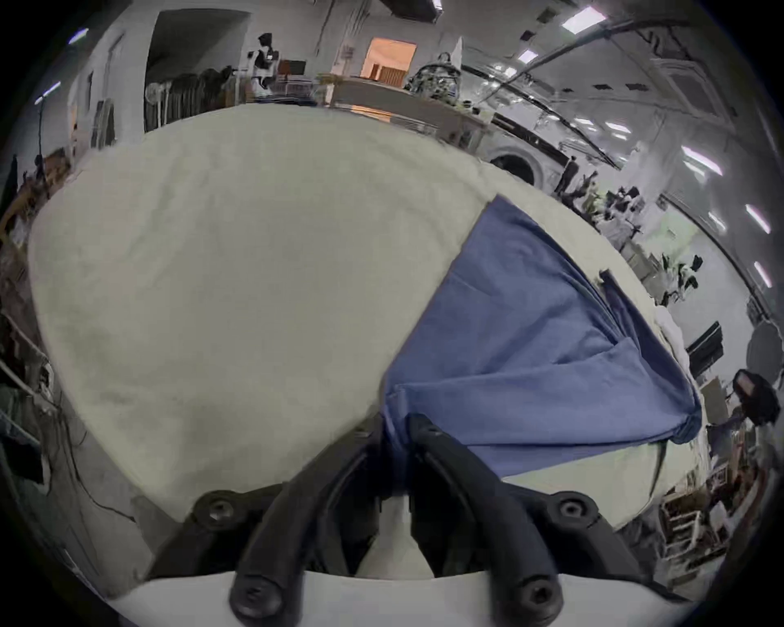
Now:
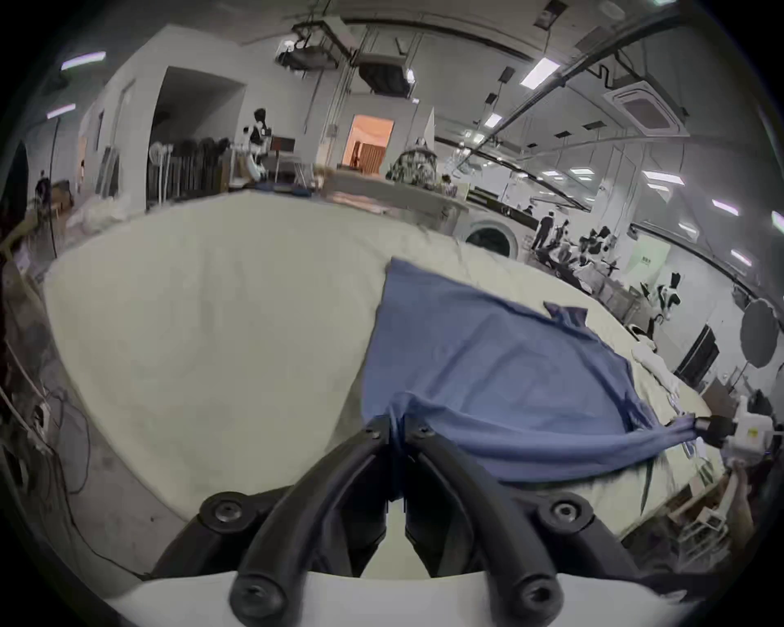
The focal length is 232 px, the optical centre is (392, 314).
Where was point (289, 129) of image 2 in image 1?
[299, 52]
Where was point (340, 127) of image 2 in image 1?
[356, 49]
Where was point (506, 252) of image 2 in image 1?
[530, 181]
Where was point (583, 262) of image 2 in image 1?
[607, 217]
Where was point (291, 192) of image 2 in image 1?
[294, 102]
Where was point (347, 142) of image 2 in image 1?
[364, 64]
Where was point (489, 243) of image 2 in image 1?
[513, 171]
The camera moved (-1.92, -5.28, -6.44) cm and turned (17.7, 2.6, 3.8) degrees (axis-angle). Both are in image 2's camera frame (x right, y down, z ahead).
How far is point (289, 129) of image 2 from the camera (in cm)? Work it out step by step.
Same point in image 1: (299, 52)
Lens distortion: too large to triangulate
Estimated depth ~ 414.5 cm
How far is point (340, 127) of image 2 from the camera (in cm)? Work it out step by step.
Same point in image 1: (356, 49)
Lens distortion: too large to triangulate
Estimated depth ~ 492.7 cm
